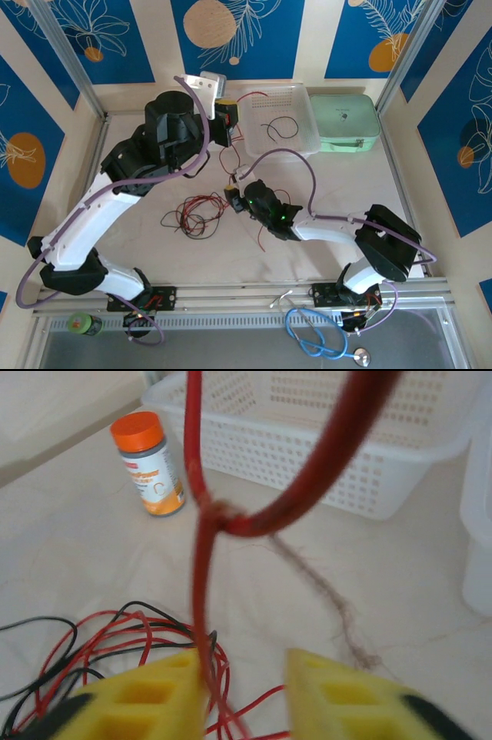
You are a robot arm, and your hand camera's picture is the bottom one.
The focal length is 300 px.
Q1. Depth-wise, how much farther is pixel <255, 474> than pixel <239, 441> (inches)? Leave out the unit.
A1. 2.0

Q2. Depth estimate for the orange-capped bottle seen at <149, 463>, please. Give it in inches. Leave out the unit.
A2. 12.3

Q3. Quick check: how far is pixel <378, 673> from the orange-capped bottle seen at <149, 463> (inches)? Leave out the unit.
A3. 11.2

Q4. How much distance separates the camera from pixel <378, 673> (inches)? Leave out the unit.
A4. 8.9

